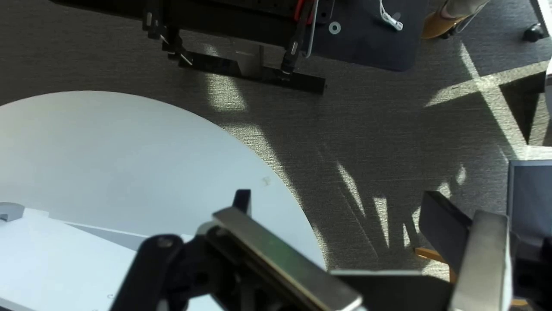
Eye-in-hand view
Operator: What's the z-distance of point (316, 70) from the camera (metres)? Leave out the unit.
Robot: 1.37
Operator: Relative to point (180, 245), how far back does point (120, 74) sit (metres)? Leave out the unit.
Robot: 1.23
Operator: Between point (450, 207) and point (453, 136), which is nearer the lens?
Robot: point (450, 207)
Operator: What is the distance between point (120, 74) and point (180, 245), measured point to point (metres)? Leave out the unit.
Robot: 1.43
